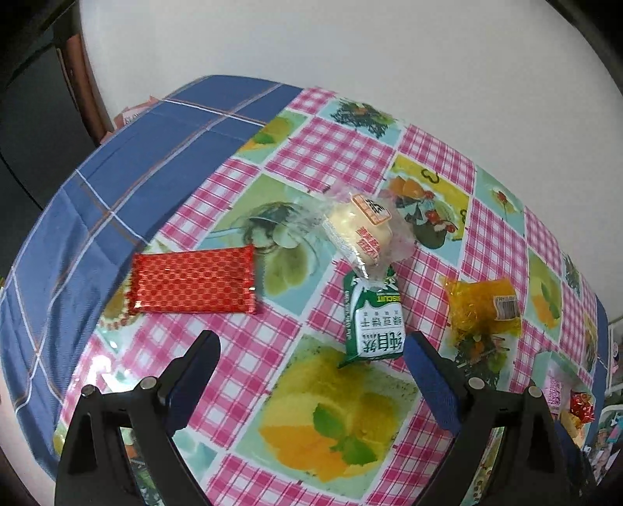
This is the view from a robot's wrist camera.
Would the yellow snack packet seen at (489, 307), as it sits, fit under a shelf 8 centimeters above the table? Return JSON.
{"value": true}
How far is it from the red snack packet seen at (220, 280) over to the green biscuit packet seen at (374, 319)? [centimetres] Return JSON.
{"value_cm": 12.3}
